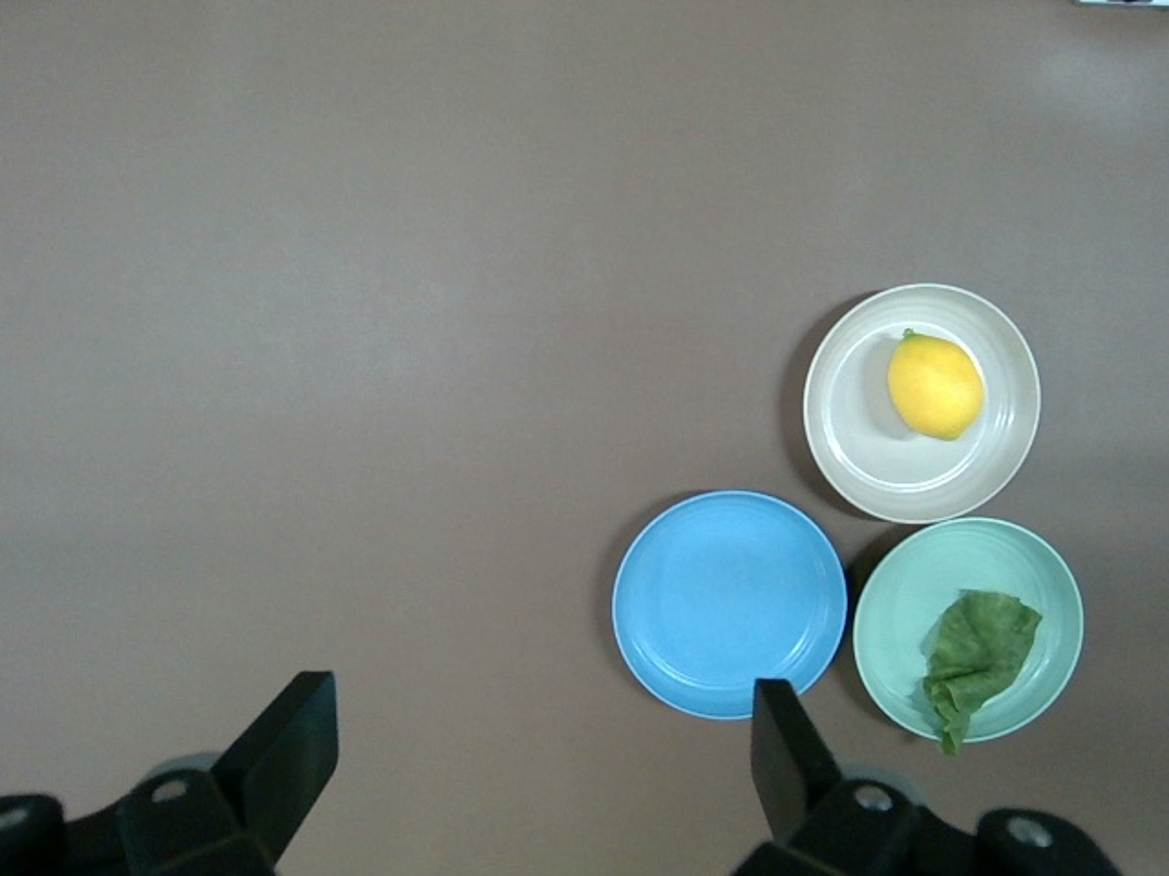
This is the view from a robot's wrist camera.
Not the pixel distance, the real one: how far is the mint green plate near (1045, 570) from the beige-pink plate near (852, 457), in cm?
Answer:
Around 19.6 cm.
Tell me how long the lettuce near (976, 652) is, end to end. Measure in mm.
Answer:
Around 116 mm, longest side.
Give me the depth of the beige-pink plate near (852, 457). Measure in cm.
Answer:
Looks like 59.8 cm.
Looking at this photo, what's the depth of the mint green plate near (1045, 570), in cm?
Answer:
Looks like 60.3 cm.
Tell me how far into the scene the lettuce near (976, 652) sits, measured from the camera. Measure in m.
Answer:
0.605 m.
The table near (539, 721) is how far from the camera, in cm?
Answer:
62.8 cm.
